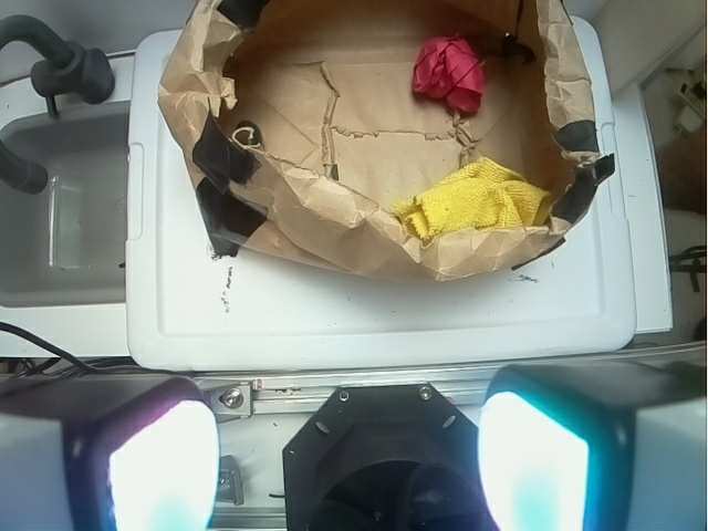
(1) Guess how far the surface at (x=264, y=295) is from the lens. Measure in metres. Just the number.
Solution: 0.291
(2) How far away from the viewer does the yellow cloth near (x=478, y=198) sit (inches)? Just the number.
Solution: 9.5
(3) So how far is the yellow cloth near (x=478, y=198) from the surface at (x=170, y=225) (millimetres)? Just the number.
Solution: 236
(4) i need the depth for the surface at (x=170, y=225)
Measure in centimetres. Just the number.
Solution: 29.5
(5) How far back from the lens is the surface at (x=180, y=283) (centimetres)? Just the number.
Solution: 29.1
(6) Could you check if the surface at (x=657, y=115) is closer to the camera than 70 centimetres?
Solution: yes
